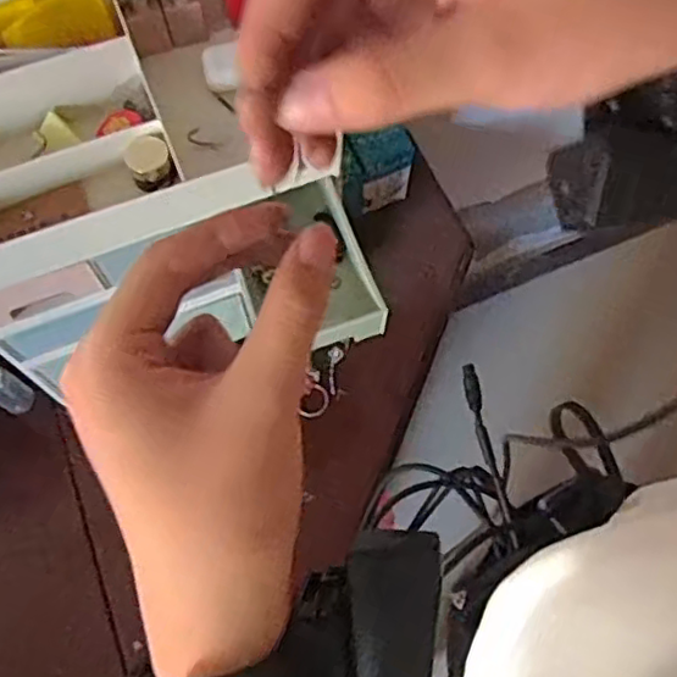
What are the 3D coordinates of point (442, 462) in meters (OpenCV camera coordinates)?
(0.109, 0.130, 0.787)

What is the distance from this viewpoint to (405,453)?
0.79m

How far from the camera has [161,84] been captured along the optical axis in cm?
58.0

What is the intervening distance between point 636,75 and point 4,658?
2.380ft

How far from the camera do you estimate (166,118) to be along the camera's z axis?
0.57 m

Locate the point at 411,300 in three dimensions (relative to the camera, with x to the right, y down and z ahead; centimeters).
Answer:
(7.8, -4.1, 78.9)

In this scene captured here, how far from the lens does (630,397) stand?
78.5cm

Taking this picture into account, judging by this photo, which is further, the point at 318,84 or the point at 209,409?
the point at 209,409

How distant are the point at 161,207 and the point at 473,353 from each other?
400mm

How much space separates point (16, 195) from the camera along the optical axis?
55.4 cm

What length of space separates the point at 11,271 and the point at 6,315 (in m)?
0.06

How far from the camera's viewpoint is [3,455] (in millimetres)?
765

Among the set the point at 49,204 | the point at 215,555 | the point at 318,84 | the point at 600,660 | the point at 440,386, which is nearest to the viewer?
the point at 318,84

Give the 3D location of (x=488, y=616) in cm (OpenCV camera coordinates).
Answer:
(8.8, 16.2, 44.3)

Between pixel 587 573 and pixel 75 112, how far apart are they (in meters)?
0.49

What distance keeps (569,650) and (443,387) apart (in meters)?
0.46

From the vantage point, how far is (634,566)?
342 millimetres

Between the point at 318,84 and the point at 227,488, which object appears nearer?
the point at 318,84

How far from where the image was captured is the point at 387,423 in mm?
792

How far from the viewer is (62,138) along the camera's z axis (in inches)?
22.37

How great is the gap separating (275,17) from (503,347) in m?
0.65

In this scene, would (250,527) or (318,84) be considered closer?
(318,84)

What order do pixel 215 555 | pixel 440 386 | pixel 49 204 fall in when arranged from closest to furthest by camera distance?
pixel 215 555
pixel 49 204
pixel 440 386
